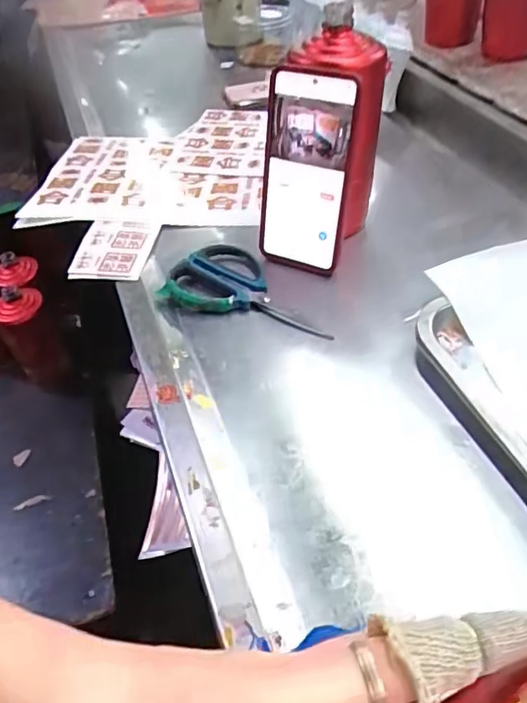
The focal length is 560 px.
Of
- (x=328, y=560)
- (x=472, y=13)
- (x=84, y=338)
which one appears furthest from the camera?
(x=84, y=338)

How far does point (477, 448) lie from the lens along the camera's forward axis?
1.269 feet

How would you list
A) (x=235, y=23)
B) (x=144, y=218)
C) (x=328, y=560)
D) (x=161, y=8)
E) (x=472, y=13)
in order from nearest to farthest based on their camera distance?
(x=328, y=560)
(x=144, y=218)
(x=472, y=13)
(x=235, y=23)
(x=161, y=8)

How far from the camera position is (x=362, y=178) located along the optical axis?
537mm

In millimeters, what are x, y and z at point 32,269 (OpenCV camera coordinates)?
(-385, -136, 938)

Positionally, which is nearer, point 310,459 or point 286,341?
point 310,459

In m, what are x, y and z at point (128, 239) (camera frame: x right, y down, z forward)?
(-0.140, -0.116, 0.585)

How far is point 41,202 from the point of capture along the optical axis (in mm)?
647

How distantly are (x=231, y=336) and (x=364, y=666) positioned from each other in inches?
13.15

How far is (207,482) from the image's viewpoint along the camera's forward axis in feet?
1.224

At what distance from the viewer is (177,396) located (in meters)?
0.429

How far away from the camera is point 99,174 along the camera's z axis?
27.54 inches

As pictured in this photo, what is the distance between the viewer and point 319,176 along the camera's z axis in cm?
49.7

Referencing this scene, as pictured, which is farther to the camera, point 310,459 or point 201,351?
point 201,351

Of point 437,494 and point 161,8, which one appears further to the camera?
point 161,8

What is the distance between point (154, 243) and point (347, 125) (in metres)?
0.231

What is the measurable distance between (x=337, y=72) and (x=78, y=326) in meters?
0.807

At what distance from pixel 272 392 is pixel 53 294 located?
0.762 m

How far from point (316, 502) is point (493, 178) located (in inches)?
20.54

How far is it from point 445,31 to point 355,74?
0.637m

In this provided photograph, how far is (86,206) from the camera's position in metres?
0.630

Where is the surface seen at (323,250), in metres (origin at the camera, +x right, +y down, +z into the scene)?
(0.056, -0.095, 0.528)

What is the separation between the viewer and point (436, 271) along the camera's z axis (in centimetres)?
49.9
